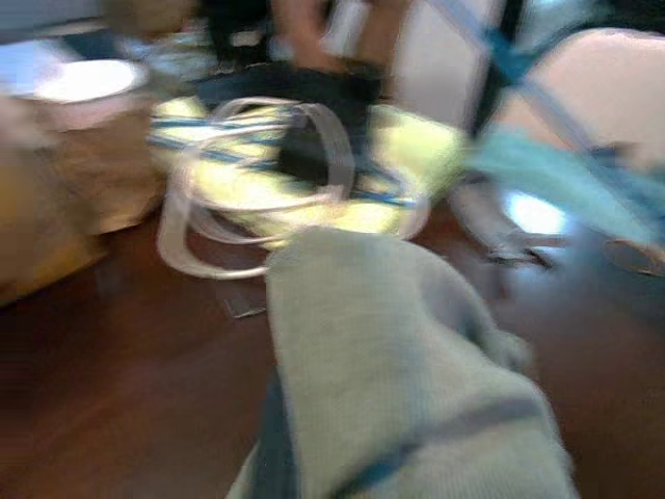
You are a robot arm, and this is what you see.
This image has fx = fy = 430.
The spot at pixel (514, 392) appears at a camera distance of 0.07 m.
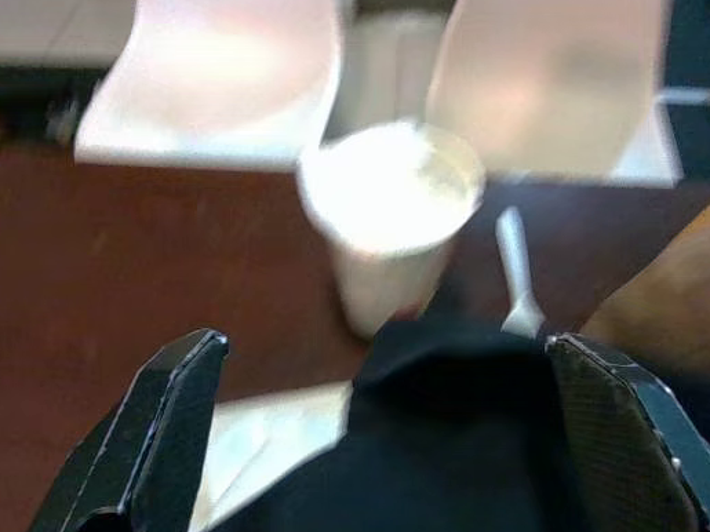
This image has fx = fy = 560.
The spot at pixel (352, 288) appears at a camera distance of 0.41 m.
